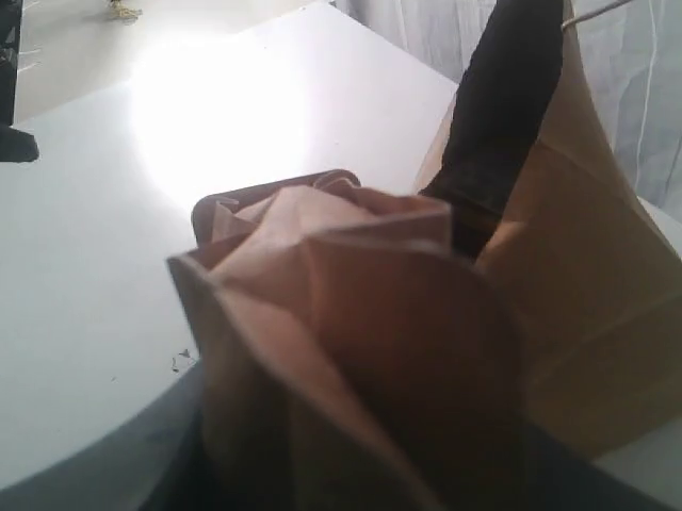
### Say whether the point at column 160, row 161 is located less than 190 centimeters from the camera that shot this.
yep

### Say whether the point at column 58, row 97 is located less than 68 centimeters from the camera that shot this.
nope

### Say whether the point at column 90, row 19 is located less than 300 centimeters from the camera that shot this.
yep

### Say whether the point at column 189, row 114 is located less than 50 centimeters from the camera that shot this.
nope

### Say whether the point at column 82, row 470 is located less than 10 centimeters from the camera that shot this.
yep

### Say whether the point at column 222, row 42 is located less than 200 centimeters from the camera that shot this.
yep

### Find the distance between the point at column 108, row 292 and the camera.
61 centimeters

